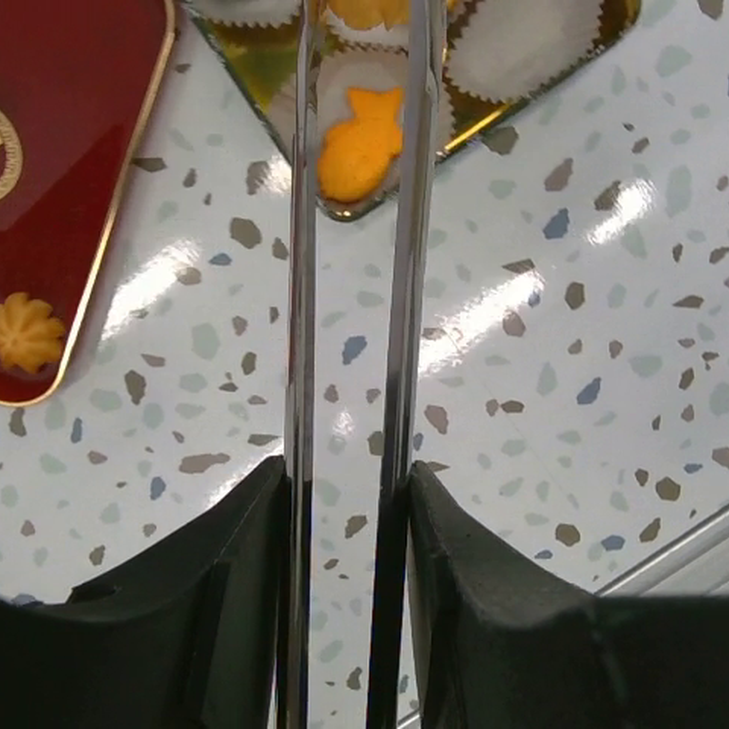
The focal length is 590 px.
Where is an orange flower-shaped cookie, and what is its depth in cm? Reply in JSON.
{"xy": [26, 334], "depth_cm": 32.0}
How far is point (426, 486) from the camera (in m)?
0.117
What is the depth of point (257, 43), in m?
0.282
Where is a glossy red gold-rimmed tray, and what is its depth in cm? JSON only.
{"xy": [20, 99], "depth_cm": 29.9}
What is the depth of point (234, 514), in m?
0.102
